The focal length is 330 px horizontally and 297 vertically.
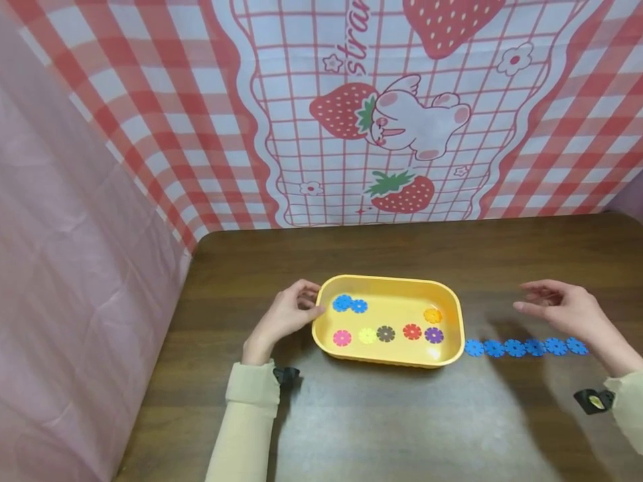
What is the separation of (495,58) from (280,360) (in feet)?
1.992

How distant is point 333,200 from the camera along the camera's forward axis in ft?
2.271

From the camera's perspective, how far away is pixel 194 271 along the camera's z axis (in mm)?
717

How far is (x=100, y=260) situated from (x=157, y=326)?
200 mm

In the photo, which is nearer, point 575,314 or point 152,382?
point 575,314

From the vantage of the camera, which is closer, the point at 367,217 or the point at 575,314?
the point at 575,314

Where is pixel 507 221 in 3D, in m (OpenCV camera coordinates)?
(0.432, -0.050, 0.749)

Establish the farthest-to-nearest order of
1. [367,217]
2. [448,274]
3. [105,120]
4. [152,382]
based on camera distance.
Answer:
1. [367,217]
2. [448,274]
3. [152,382]
4. [105,120]

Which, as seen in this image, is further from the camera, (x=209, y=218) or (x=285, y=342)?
(x=209, y=218)

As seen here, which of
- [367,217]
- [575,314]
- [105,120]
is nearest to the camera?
[575,314]

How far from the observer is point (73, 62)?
16.44 inches

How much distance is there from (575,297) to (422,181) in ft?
1.081

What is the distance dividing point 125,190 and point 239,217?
0.273 meters

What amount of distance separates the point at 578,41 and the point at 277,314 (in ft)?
1.949

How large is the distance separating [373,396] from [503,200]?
520 mm

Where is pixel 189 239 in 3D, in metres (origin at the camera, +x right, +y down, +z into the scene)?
(-0.298, -0.004, 0.738)

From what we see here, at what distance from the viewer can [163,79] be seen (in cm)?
47.8

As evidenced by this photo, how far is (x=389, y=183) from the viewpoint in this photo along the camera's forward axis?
2.110 ft

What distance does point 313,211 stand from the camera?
0.731 meters

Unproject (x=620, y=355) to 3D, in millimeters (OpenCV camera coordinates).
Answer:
(346, 147, 371)

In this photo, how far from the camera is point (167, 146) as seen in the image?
57.4 cm

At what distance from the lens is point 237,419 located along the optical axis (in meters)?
0.442

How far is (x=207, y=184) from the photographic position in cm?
66.3
